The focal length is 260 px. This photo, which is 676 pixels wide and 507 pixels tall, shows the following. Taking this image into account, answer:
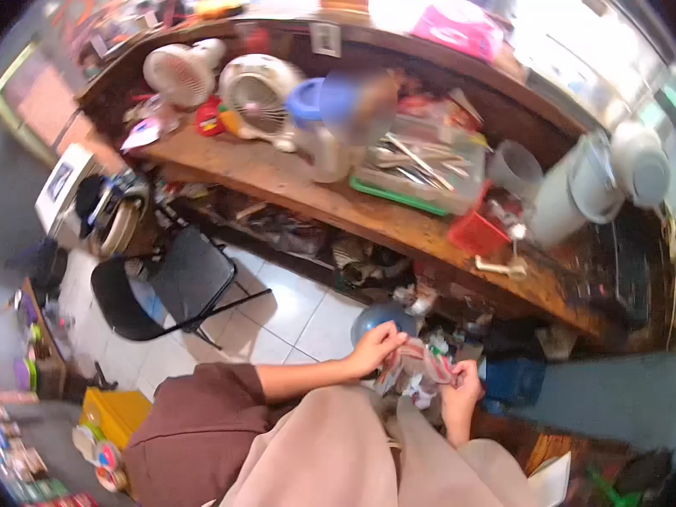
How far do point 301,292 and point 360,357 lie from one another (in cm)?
108.6

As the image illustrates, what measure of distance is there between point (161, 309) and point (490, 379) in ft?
6.76

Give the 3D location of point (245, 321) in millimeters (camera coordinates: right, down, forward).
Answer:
(-554, 401, 1445)

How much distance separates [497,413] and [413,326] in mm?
834

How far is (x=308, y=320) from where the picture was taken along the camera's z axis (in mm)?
1430

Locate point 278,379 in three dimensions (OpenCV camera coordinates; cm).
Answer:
(-9.2, 19.3, 35.8)

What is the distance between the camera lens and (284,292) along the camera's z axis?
58.66 inches

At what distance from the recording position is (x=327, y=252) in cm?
95.1

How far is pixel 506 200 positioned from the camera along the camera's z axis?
45.2 centimetres

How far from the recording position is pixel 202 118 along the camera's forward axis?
2.152 ft

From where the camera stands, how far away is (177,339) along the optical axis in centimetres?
141.4

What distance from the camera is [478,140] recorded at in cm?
55.0

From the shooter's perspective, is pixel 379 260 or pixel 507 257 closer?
pixel 507 257

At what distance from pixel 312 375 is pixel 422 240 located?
0.37 m

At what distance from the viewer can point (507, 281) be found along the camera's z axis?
1.718 feet

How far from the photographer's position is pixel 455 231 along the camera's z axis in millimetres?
561

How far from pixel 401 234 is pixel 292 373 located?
370mm

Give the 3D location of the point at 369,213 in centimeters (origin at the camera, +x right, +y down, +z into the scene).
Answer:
(7.0, -9.0, 57.9)

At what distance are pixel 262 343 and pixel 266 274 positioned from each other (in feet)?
1.34
